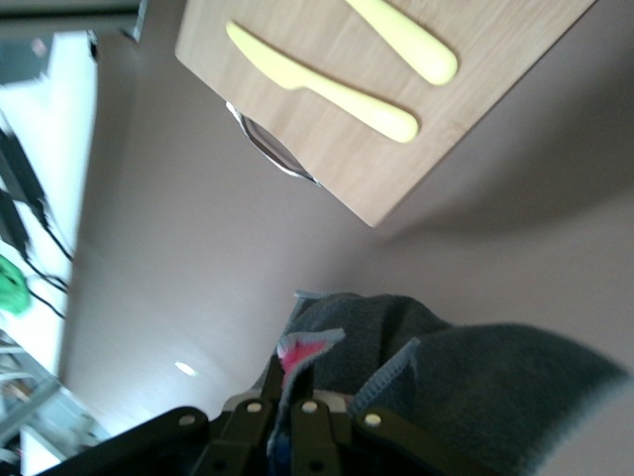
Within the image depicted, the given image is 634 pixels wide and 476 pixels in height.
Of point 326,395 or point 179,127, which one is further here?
point 179,127

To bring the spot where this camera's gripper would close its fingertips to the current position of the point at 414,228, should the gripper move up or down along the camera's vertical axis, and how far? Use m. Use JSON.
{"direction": "up", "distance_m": 0.069}

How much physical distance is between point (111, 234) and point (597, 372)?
1.873ft

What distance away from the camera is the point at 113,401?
2.858 ft

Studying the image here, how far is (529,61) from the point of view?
23.0 cm

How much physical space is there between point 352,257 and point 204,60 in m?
0.221

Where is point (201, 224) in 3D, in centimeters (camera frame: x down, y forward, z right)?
(-1.7, 44.6, -13.7)

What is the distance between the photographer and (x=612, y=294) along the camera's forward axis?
28.0 centimetres

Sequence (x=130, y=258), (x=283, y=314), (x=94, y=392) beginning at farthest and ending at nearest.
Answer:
(x=94, y=392), (x=130, y=258), (x=283, y=314)

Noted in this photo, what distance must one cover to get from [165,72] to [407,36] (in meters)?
0.238

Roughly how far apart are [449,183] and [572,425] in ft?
0.664

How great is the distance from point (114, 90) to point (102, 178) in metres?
0.131

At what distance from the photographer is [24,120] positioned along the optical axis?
1.674 feet

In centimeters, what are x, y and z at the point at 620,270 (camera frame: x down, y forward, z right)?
(2.2, 27.0, 21.4)

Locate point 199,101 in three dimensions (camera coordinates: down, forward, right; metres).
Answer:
(-0.131, 0.363, -0.114)

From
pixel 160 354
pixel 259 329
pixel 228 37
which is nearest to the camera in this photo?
pixel 228 37

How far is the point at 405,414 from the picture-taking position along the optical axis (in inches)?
5.45

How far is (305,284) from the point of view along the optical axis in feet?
1.361

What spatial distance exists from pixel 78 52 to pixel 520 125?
0.436 m

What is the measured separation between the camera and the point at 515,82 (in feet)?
0.785

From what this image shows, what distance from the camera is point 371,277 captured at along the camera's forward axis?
37.1cm

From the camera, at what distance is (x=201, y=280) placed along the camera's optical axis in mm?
496

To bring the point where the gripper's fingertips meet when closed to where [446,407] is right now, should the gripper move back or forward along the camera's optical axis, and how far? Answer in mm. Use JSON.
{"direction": "back", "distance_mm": 28}

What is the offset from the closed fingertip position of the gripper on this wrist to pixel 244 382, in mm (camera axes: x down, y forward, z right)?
(152, 404, -101)

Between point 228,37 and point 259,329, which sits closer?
point 228,37

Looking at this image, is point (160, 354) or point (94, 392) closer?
point (160, 354)

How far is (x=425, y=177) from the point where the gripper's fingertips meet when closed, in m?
0.195
